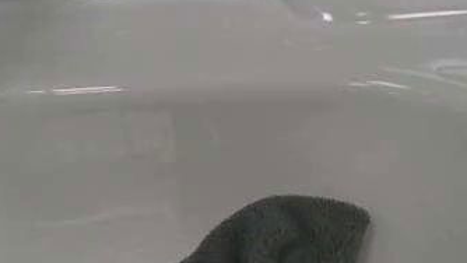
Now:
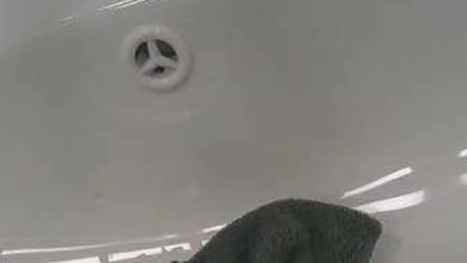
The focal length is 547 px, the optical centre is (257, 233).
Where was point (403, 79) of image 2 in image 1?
[120, 211]
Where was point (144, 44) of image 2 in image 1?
out of view
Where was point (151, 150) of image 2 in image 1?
out of view
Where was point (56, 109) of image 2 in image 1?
out of view
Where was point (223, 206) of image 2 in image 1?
out of view
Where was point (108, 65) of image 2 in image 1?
out of view
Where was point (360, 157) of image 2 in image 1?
out of view
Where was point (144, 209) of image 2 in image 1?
out of view
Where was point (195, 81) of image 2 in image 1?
out of view
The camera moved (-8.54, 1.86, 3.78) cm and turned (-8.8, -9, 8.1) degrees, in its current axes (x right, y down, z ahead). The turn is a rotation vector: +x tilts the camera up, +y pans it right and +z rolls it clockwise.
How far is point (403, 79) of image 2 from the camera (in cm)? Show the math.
Same point in image 1: (120, 211)
Lens distortion: small
With the camera's turn undone = (120, 211) rotated by (8.8, 9, -8.1) degrees = (199, 141)
Shift in x = 199 - 403 = -204 px
Pixels from centre = 199 - 257 = -58 px
Depth = (focal length × move right - pixels from centre × move ahead) / shift = (547 × (-8.54) - (-58) × 3.78) / (-204) = (-4671.38 - (-219.24)) / (-204) = -4452.14 / (-204) = 21.8 cm
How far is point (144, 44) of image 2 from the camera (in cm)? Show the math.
Same point in image 1: out of view, so can't triangulate
Estimated depth ≈ 22.1 cm
